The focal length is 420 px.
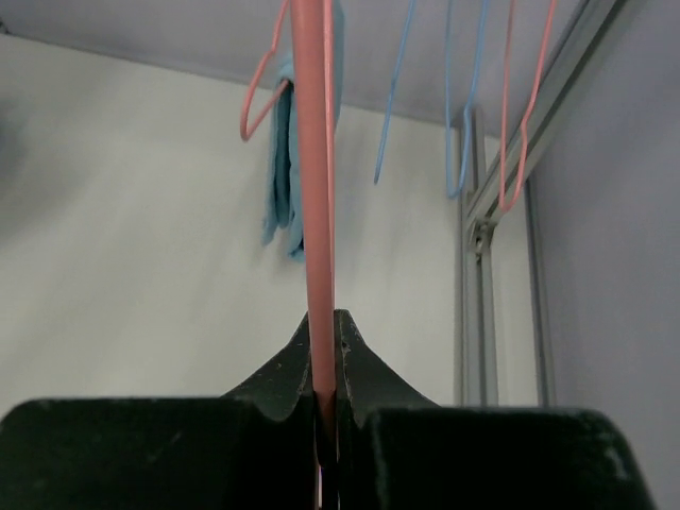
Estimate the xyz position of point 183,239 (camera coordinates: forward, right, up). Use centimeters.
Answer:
(62.7, -23.6, 2.9)

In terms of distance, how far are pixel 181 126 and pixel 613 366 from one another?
2.498 feet

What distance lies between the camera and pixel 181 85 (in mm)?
821

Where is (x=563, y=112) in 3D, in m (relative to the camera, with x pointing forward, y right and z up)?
(0.455, 0.247, 0.162)

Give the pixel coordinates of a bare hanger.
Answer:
[316,160]

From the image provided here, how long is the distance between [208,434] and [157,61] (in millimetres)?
1003

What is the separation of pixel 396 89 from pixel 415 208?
279 millimetres

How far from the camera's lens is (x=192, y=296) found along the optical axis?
1.896 ft

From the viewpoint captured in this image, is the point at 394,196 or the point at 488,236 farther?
the point at 394,196

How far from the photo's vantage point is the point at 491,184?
567 mm

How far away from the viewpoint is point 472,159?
74.4 cm

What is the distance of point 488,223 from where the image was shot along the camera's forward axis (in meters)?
0.615

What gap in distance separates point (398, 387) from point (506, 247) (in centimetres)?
65.2

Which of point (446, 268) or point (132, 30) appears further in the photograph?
point (132, 30)

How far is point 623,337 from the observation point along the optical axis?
18.60 inches

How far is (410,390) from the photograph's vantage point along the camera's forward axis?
78 mm

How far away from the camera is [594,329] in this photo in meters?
0.527

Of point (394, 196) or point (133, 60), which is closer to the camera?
point (394, 196)
